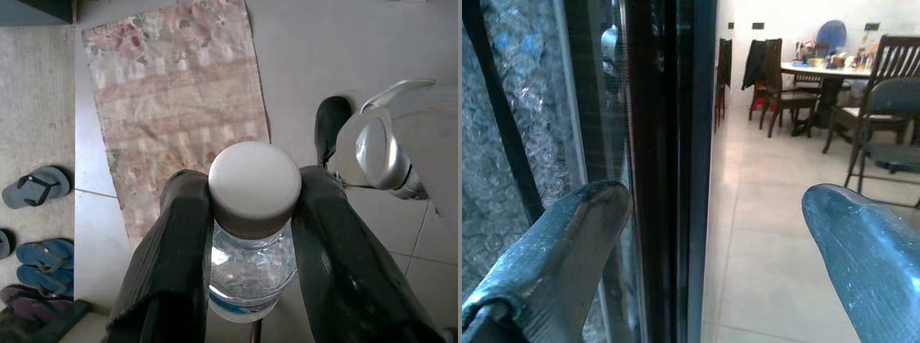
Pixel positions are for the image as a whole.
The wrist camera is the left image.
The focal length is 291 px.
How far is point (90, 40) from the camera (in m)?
0.68
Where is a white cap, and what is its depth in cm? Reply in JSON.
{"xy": [253, 179], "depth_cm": 8.1}
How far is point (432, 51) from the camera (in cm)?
54.7
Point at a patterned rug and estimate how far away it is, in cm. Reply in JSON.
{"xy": [171, 92], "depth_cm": 67.0}
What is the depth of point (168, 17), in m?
0.64
